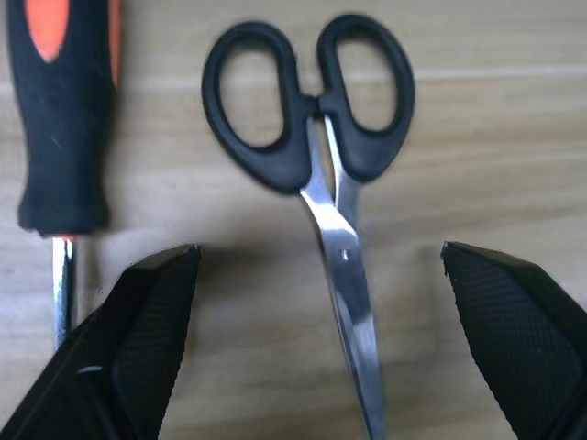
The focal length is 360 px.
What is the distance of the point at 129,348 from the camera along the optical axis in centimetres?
6.2

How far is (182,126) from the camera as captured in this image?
0.109 m

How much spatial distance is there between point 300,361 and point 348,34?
0.348 feet

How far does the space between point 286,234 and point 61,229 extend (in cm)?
5.9

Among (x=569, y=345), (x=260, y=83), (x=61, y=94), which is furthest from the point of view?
(x=260, y=83)

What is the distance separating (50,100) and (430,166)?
0.365ft

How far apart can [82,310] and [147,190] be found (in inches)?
1.48

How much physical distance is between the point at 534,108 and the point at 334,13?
3.13 inches

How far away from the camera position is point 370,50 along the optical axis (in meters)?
0.121

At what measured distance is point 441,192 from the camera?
0.120m

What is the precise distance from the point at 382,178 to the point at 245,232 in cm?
4.7

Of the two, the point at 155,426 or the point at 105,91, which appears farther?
the point at 105,91

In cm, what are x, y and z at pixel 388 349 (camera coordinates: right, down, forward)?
(2.9, 3.9, 11.0)

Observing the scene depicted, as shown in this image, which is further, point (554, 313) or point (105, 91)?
point (105, 91)

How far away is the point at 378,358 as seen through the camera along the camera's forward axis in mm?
108

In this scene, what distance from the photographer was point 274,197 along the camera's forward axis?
11.1 centimetres

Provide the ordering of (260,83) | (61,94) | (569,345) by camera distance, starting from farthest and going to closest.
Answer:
1. (260,83)
2. (61,94)
3. (569,345)

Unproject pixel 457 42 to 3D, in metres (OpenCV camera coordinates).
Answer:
(0.058, -0.064, 0.127)

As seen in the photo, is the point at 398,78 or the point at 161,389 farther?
the point at 398,78

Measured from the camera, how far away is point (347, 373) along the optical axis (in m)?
0.109

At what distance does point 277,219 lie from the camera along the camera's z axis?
110mm

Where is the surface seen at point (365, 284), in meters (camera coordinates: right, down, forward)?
(0.022, 0.019, 0.109)

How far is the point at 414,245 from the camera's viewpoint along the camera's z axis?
11.6 centimetres
